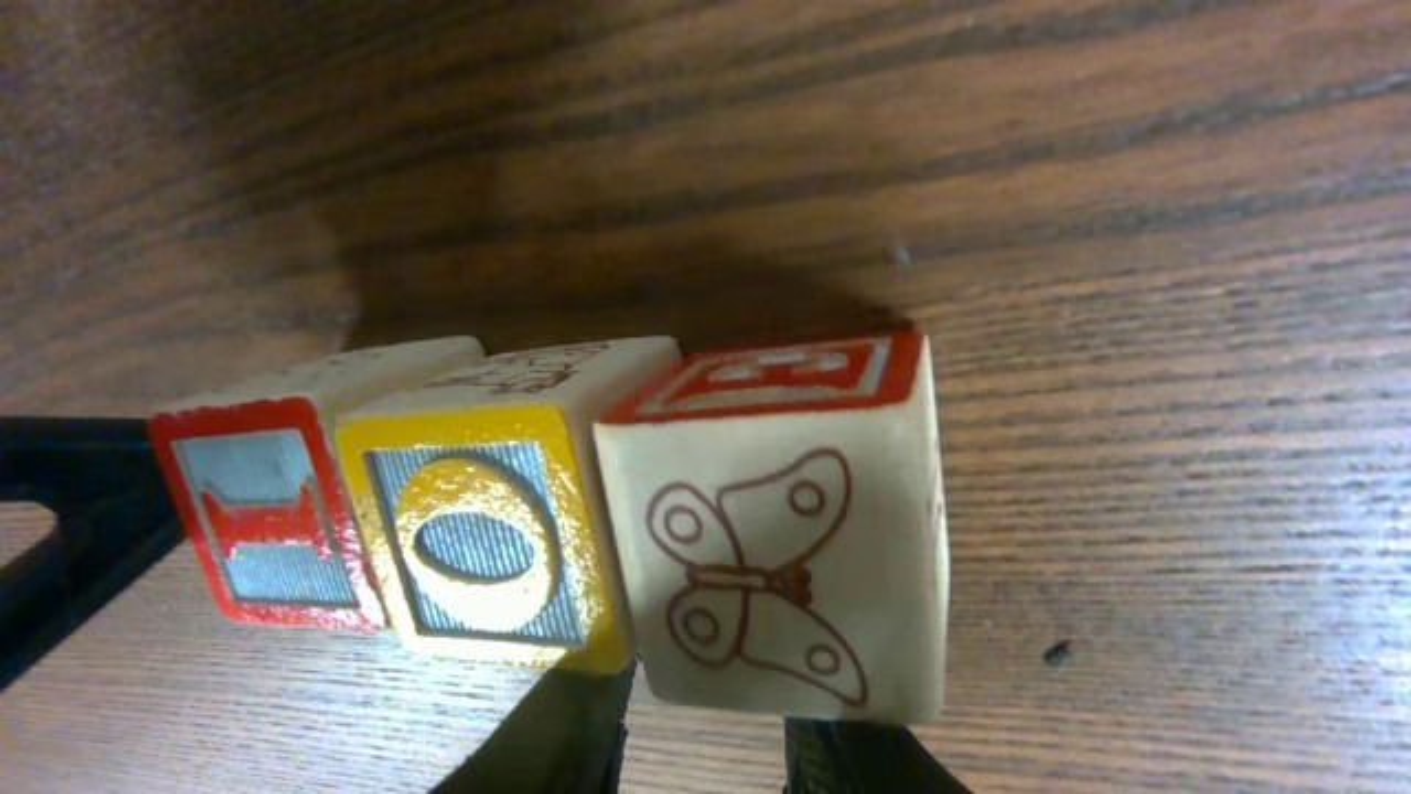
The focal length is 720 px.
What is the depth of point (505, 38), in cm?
9.0
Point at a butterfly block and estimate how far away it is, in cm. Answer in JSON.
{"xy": [772, 451], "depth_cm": 6.1}
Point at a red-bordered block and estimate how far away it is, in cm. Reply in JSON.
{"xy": [243, 453], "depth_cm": 8.3}
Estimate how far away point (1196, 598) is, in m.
0.082
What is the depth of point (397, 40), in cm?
9.6
